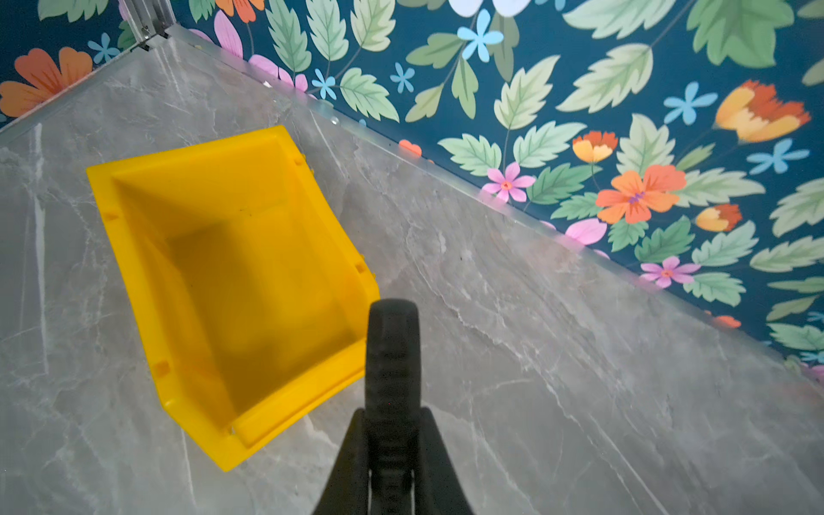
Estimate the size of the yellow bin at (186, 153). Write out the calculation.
Actual size ≈ 18.2 cm
Edges: (204, 143), (294, 423)
Size in the image = √((294 - 204)² + (423 - 143)²) = 294 px
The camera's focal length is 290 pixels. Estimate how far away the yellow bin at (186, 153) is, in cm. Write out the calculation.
Depth = focal length · actual size / size in the image = 290 · 18.2 / 294 = 18.0 cm
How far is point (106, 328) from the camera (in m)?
0.205
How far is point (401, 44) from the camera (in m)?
0.295
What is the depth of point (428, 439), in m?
0.070
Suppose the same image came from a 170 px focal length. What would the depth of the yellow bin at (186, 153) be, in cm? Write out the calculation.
Depth = focal length · actual size / size in the image = 170 · 18.2 / 294 = 10.5 cm
